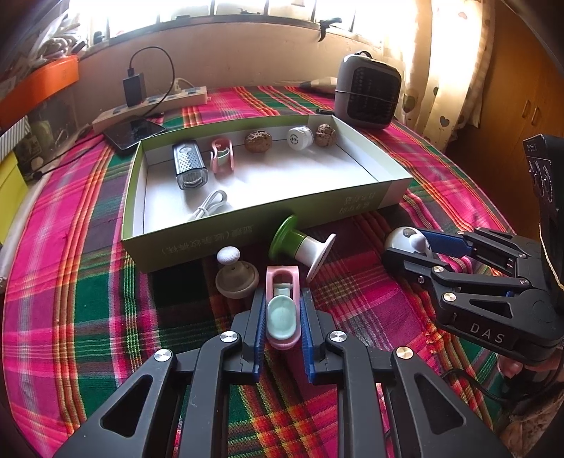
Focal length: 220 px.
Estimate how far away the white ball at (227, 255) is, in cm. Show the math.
Physical span ≈ 1.2 cm
Edge pixels: (216, 255), (239, 255)
Apparent span = 239 - 216 = 23 px
Depth = focal length × physical span / apparent span = 220 × 1.2 / 23 = 11.5 cm
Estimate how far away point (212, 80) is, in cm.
43.5
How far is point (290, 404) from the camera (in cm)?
9.1
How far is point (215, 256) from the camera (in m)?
0.144
